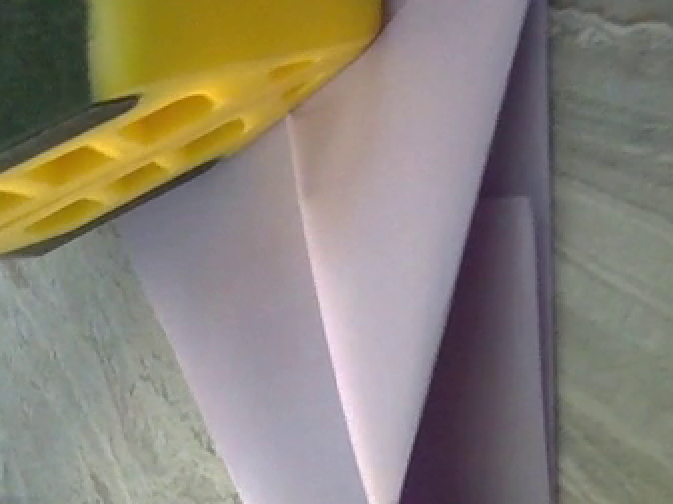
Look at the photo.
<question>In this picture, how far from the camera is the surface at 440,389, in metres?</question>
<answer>Approximately 0.095 metres.</answer>
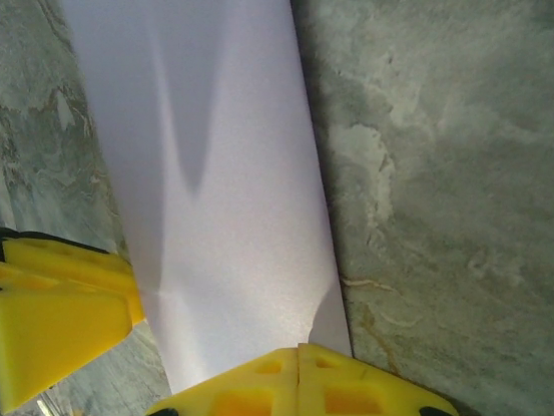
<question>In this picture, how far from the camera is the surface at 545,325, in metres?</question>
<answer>Approximately 0.052 metres.</answer>
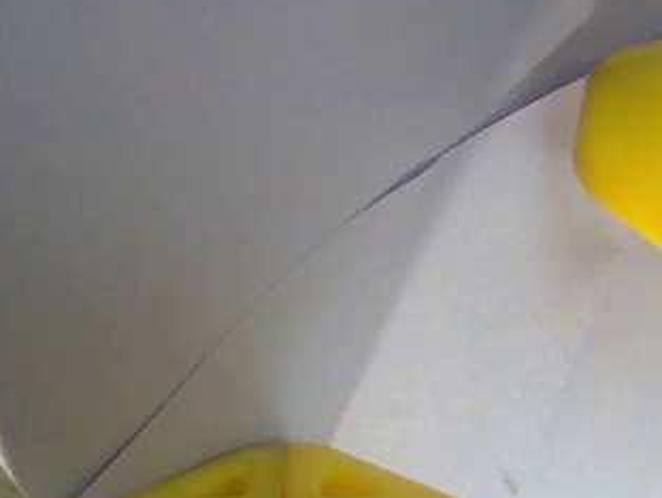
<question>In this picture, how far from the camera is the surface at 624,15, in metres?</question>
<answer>Approximately 0.097 metres.</answer>
